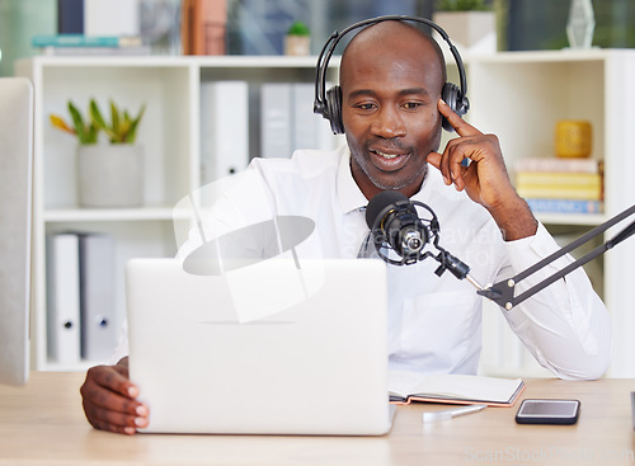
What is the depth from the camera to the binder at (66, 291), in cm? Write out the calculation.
Opposite edges: (62, 234), (64, 364)
Real size across the view ≈ 38.4 cm
Size in pixels = sqrt((64 - 62)^2 + (364 - 234)^2) = 130 px
Focal length ≈ 990 px
Depth = focal length * real size / size in pixels = 990 * 38.4 / 130 = 292.4 cm
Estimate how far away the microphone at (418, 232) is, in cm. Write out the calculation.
Opposite edges: (370, 200), (480, 290)
Real size across the view ≈ 20.1 cm
Size in pixels = sqrt((480 - 370)^2 + (290 - 200)^2) = 142 px
Depth = focal length * real size / size in pixels = 990 * 20.1 / 142 = 140.1 cm
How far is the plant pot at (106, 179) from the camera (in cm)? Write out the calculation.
Opposite edges: (77, 175), (143, 175)
Real size across the view ≈ 19.8 cm
Size in pixels = 143 - 77 = 66 px
Depth = focal length * real size / size in pixels = 990 * 19.8 / 66 = 297.0 cm
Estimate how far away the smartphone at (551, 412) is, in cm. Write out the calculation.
Opposite edges: (516, 412), (579, 412)
Real size across the view ≈ 9.2 cm
Size in pixels = 579 - 516 = 63 px
Depth = focal length * real size / size in pixels = 990 * 9.2 / 63 = 144.6 cm
